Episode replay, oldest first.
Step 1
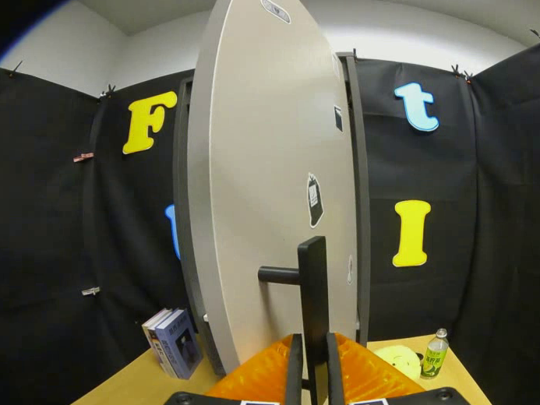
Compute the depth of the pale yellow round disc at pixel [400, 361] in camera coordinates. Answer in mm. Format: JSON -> {"value_mm": 536}
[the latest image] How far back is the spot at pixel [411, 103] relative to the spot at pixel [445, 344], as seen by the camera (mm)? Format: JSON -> {"value_mm": 400}
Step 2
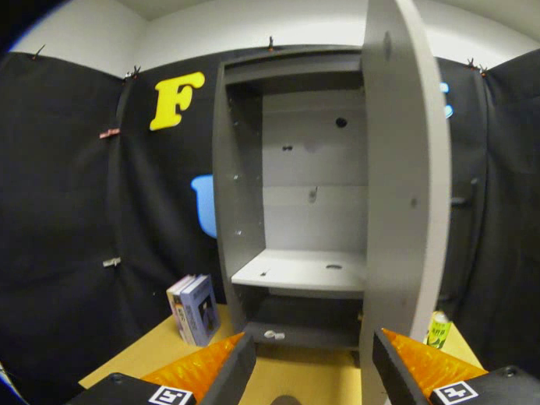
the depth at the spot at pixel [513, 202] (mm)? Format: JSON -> {"value_mm": 675}
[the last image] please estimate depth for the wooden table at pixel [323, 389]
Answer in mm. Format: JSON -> {"value_mm": 481}
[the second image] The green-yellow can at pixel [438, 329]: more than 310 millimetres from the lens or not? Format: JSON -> {"value": true}
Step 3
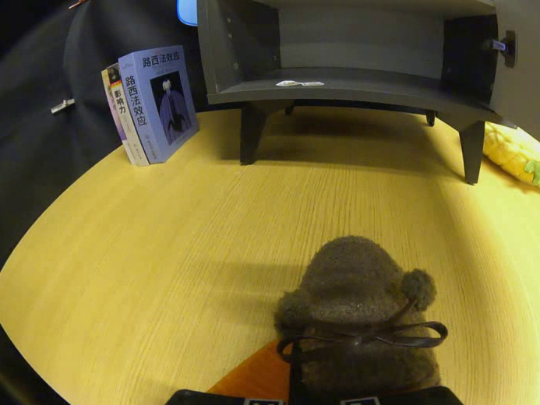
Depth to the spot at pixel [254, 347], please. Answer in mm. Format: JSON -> {"value_mm": 165}
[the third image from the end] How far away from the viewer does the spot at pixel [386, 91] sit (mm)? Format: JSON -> {"value_mm": 895}
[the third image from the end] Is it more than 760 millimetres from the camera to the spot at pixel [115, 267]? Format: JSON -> {"value": true}
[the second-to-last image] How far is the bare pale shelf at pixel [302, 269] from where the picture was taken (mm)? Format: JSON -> {"value_mm": 653}
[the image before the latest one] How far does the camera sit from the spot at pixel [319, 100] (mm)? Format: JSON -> {"value_mm": 759}
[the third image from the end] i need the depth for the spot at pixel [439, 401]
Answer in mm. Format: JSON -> {"value_mm": 43}
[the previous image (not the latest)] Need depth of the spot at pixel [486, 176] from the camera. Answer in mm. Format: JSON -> {"value_mm": 812}
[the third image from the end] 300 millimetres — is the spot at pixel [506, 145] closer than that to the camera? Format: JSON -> {"value": false}
